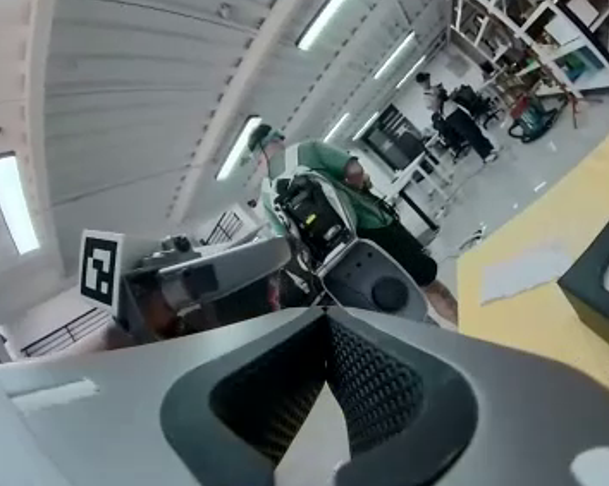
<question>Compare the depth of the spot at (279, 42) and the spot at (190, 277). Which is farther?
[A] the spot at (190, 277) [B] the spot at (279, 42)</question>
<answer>[B] the spot at (279, 42)</answer>
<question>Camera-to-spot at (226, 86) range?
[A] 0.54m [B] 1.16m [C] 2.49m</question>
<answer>[C] 2.49m</answer>
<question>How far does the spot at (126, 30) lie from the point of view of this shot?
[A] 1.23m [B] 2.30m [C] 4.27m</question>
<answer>[A] 1.23m</answer>
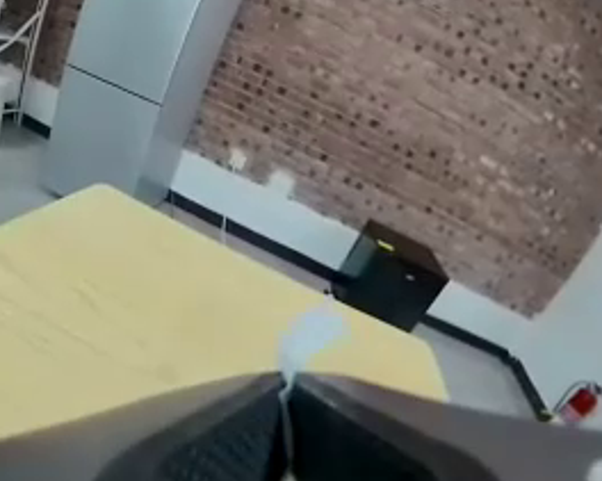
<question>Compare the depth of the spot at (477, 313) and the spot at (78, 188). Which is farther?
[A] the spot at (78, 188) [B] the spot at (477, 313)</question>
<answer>[B] the spot at (477, 313)</answer>
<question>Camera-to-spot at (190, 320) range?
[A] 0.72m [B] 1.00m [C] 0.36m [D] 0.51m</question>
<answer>[C] 0.36m</answer>
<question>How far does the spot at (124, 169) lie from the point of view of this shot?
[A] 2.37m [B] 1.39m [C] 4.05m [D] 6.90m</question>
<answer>[B] 1.39m</answer>
